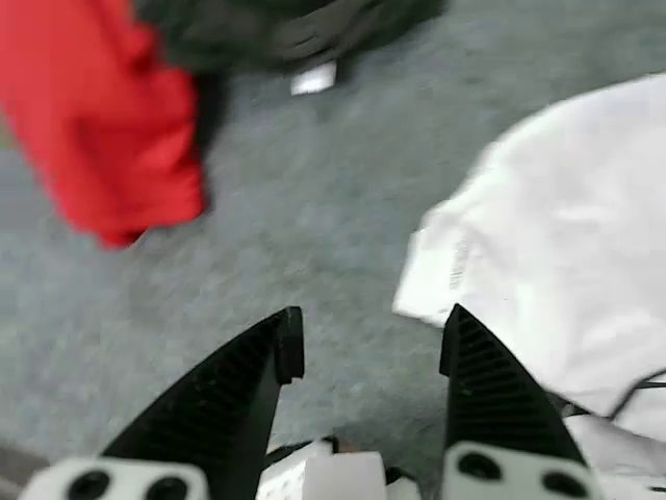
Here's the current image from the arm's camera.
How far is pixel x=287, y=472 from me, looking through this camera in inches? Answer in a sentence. Measured from the camera, pixel x=287, y=472 is 10.6 in away.
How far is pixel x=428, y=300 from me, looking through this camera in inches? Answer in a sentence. Measured from the camera, pixel x=428, y=300 is 9.8 in away.
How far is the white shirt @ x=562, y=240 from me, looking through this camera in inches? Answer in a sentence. Measured from the camera, the white shirt @ x=562, y=240 is 9.7 in away.
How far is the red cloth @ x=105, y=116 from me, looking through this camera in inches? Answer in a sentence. Measured from the camera, the red cloth @ x=105, y=116 is 7.7 in away.
